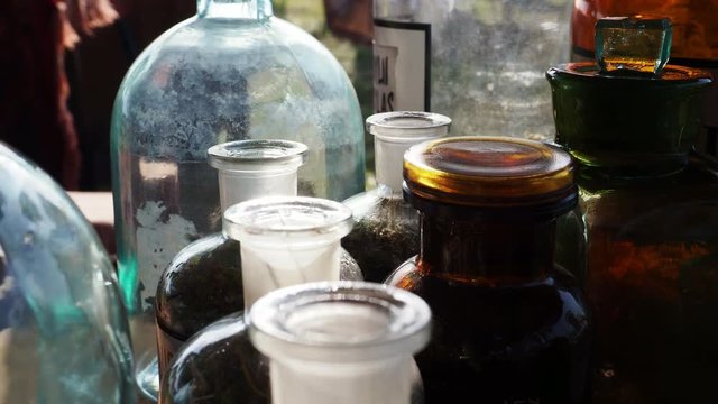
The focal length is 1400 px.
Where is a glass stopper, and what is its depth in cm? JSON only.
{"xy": [633, 45], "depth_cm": 57.5}
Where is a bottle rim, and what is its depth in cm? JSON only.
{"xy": [339, 323], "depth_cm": 44.7}
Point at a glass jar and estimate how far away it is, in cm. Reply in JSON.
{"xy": [387, 202], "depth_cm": 65.1}
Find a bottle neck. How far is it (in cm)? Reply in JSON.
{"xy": [487, 249], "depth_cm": 50.7}
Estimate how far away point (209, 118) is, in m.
0.745
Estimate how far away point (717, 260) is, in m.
0.575
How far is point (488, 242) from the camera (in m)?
0.506
